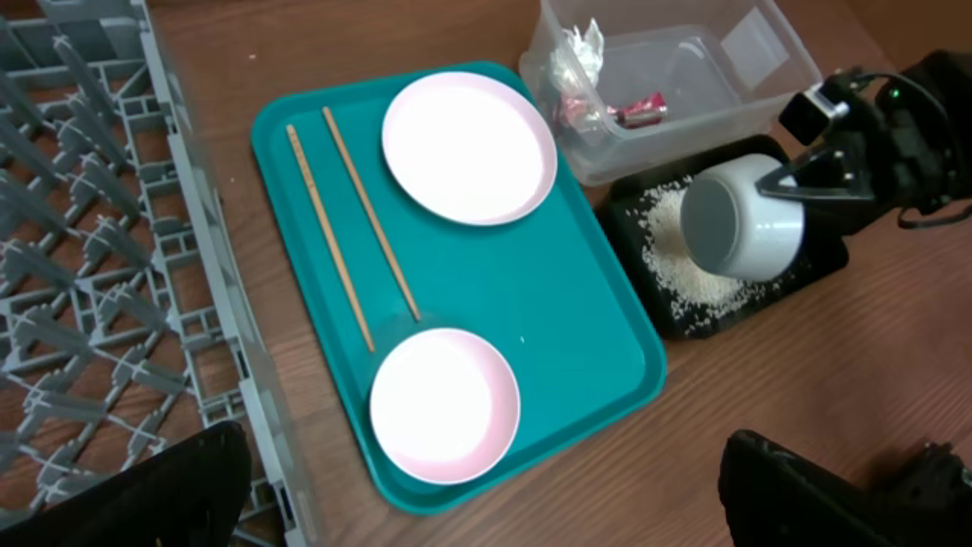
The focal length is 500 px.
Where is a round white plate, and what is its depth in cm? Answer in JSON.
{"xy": [467, 139], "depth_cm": 53.1}
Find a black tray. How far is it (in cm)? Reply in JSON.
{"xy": [822, 257], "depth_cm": 57.9}
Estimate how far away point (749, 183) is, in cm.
41.4
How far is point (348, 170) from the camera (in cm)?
48.4
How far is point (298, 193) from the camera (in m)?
0.465
